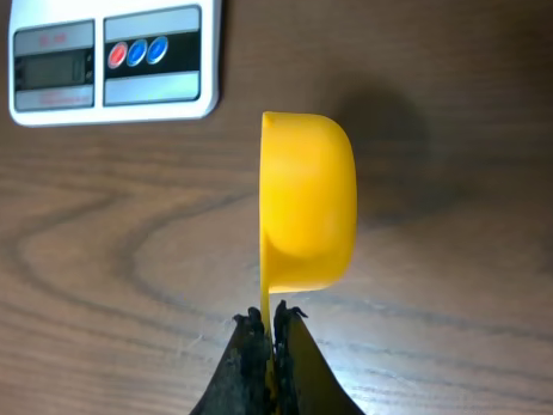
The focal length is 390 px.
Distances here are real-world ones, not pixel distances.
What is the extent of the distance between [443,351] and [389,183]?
0.09 meters

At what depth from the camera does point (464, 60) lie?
198 mm

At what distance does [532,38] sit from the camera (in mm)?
191

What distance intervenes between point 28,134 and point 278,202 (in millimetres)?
244

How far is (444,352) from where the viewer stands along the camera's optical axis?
0.19 metres

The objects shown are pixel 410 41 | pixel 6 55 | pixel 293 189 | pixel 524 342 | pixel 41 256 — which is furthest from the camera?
pixel 6 55

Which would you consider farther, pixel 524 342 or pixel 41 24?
pixel 41 24

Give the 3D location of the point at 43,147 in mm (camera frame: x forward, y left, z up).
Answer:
(263, 163, 42)

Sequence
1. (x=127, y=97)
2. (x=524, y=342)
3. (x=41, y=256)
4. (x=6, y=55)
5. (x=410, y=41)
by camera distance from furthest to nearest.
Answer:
1. (x=6, y=55)
2. (x=41, y=256)
3. (x=127, y=97)
4. (x=410, y=41)
5. (x=524, y=342)

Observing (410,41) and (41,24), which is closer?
(410,41)

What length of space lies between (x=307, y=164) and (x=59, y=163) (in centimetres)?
21.5

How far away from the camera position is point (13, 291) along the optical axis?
25.9 centimetres

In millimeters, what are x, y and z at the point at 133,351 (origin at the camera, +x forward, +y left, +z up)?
(230, 87, -87)

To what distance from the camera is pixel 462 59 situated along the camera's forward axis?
198 mm

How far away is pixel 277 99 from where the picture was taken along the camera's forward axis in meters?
0.22

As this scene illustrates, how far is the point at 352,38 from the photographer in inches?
8.41

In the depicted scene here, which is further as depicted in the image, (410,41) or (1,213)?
(1,213)

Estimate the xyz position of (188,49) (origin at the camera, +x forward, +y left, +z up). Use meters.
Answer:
(0.218, 0.050, 0.090)

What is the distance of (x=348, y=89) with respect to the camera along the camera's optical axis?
0.21m

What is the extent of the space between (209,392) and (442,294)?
0.509ft

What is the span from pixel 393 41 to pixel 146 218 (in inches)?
6.84

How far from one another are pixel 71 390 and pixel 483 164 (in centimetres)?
27.3

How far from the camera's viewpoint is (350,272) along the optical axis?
0.664 feet
